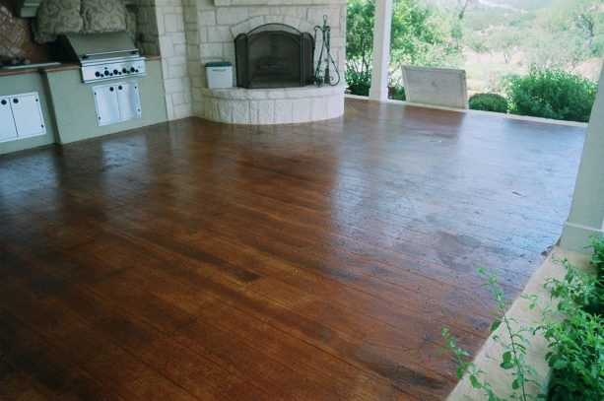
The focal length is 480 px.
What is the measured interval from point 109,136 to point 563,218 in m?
4.88

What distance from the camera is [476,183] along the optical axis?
4078mm

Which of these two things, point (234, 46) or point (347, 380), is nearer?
point (347, 380)

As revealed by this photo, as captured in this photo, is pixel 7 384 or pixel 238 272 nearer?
pixel 7 384

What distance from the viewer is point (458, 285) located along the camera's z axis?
257 centimetres

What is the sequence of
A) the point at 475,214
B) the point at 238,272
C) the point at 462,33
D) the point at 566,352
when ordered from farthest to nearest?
the point at 462,33 → the point at 475,214 → the point at 238,272 → the point at 566,352

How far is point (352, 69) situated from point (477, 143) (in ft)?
14.1

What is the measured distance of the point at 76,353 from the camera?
2.07 metres

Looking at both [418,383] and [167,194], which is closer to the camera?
[418,383]

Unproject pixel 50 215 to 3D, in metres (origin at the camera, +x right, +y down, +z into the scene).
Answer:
(-1.85, 0.11, 3.51)

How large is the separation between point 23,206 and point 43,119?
2.02 meters

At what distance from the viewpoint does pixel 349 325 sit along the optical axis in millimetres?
2242

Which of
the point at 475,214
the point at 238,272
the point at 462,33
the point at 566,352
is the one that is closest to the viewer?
the point at 566,352

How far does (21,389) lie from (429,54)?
923 centimetres

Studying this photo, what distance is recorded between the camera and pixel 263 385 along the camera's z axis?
1884 mm

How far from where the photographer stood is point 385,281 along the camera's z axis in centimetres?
261

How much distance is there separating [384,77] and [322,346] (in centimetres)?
623

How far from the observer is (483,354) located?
2039 millimetres

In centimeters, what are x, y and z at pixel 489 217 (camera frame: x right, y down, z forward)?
(134, 12, 342)

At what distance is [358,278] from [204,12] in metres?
4.74

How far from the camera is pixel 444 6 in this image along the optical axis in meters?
9.95

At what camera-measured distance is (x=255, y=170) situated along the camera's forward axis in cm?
448

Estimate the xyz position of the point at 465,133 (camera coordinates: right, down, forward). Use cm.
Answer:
(195, -80, 569)
